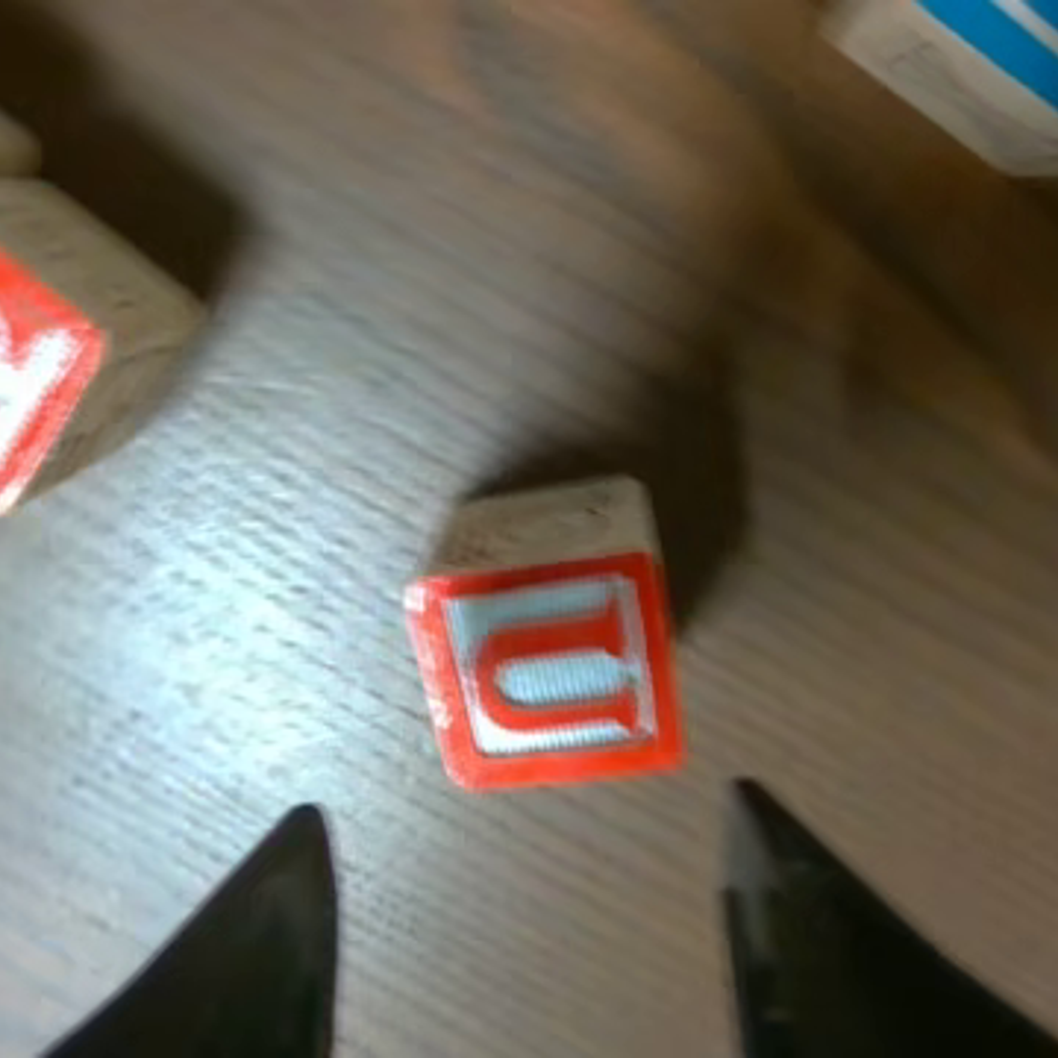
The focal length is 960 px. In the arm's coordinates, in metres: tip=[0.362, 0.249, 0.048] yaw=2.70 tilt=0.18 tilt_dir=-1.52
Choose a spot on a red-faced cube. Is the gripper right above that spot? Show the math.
Red-faced cube: pixel (533, 598)
Spot straight below the gripper: (519, 750)
Offset right in the image ≈ 0.002 m
Offset up in the image ≈ 0.021 m
Image right, in the arm's axes = (cos(yaw), sin(yaw)) = (cos(2.70), sin(2.70)) = (-0.904, 0.427)
Image up, in the arm's axes = (-sin(yaw), cos(yaw)) = (-0.427, -0.904)
Move = offset right × image right + offset up × image up = 0.002 × (-0.904, 0.427) + 0.021 × (-0.427, -0.904) = (-0.011, -0.018) m
Goal = tip + move = (0.362, 0.249) + (-0.011, -0.018) = (0.351, 0.231) m
Distance to move = √((-0.011)² + (-0.018)²) = 0.021 m
Lined up (within 0.02 m)? 0.021 ≥ 0.02, so no
